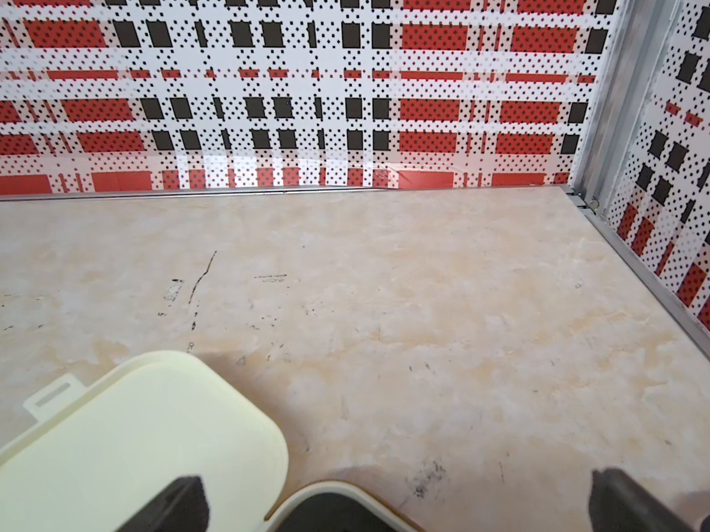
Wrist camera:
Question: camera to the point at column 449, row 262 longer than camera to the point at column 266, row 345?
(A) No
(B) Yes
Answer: (B) Yes

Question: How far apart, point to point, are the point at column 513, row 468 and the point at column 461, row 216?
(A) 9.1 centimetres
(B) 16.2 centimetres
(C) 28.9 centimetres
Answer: (C) 28.9 centimetres

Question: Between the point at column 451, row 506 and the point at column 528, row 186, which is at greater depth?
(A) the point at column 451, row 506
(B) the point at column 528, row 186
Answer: (B) the point at column 528, row 186

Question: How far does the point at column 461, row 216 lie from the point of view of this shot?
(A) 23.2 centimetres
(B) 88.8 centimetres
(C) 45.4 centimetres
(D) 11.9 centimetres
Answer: (C) 45.4 centimetres

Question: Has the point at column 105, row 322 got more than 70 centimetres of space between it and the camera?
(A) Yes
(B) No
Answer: (B) No

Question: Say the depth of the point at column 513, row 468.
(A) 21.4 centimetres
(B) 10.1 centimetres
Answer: (A) 21.4 centimetres

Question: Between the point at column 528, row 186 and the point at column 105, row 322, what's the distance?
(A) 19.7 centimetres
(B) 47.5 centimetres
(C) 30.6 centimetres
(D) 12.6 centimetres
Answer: (B) 47.5 centimetres

